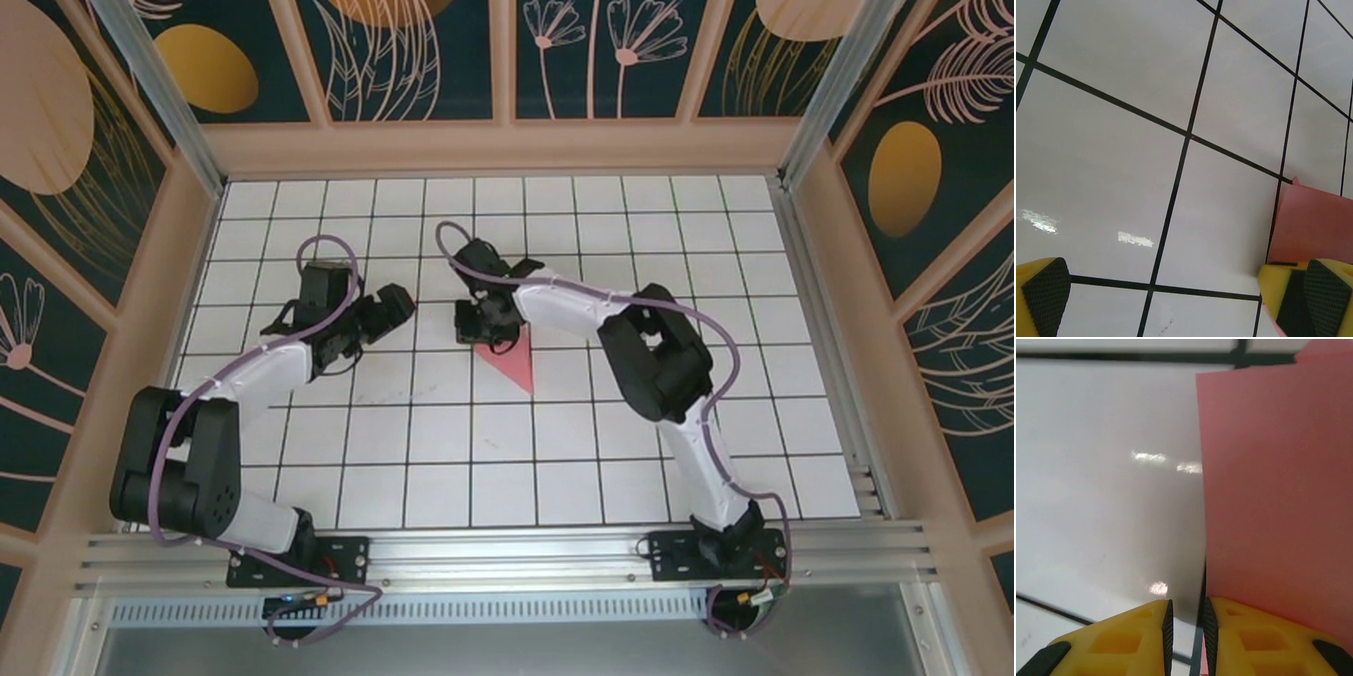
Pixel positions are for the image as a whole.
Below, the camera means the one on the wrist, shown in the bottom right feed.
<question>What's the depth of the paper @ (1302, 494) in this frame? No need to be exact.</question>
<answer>7 cm</answer>
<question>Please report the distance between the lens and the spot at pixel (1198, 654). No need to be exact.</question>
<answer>10 cm</answer>
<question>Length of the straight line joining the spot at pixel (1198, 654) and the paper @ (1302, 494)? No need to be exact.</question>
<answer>7 cm</answer>
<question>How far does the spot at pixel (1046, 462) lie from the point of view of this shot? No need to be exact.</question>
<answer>10 cm</answer>
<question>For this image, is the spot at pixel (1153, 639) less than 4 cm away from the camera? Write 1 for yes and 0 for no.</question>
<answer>0</answer>
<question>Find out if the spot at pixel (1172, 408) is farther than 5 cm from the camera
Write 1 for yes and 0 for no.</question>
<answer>1</answer>
